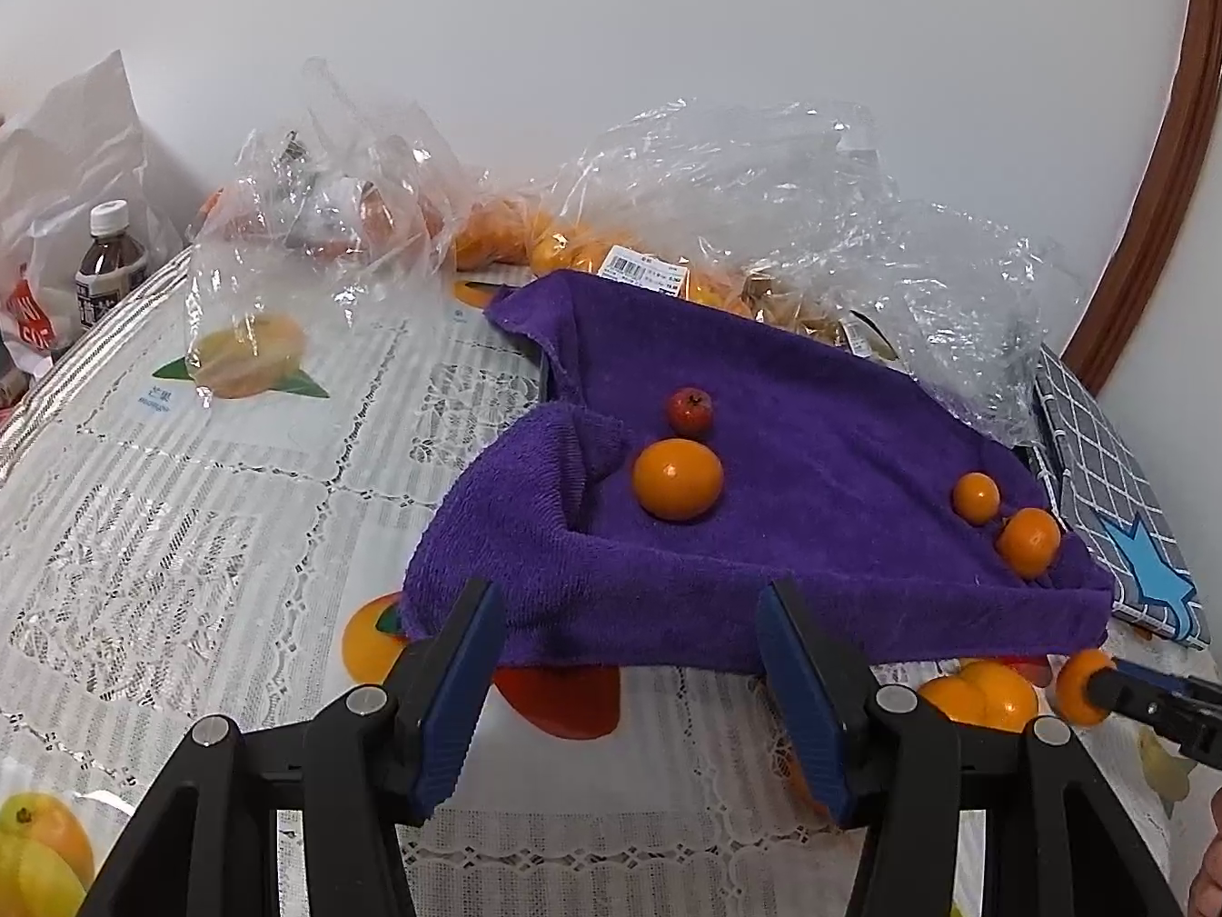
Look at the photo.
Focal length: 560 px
Query: The orange fruit at [677, 479] — how wide is it in reality, in cm? Round it. Format: JSON
Result: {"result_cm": 4}
